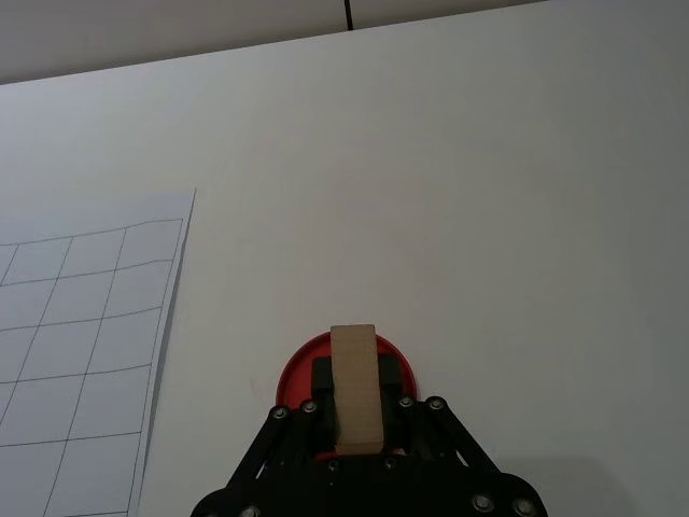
How far apart, point to point, are the stamp at x=355, y=393 and pixel x=230, y=324 (centimetres)? Just the number.
10
Next: depth of pixel x=230, y=324 minus depth of pixel x=618, y=471. I need it in centimetres. Just the number.
6
From the camera's point of view, is the stamp at x=355, y=393 or pixel x=633, y=44 farther away?
pixel x=633, y=44
which is deeper pixel x=134, y=183 or pixel x=491, y=353
pixel x=134, y=183
Range to pixel x=188, y=165 (centimetres)? Just the number.
30
Tell me how far into the scene pixel x=466, y=135 sits, measured from the camera. I need it in centimetres. Just the number.
28
Work out how far pixel x=134, y=183 is from pixel x=466, y=135. I need it in centimetres. Just the number.
23
